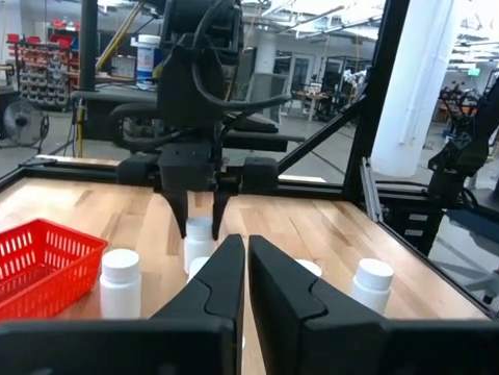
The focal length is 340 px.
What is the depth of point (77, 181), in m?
0.81
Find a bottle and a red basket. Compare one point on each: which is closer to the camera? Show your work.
Bottle: pixel (122, 274), depth ≈ 32.4 cm
Red basket: pixel (18, 275), depth ≈ 43.6 cm
Compare the depths: 32.4 < 43.6
Closer to the camera: bottle
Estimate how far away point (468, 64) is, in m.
3.66
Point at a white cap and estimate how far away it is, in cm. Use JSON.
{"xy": [373, 271], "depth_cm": 36.1}
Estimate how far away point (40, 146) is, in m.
3.13
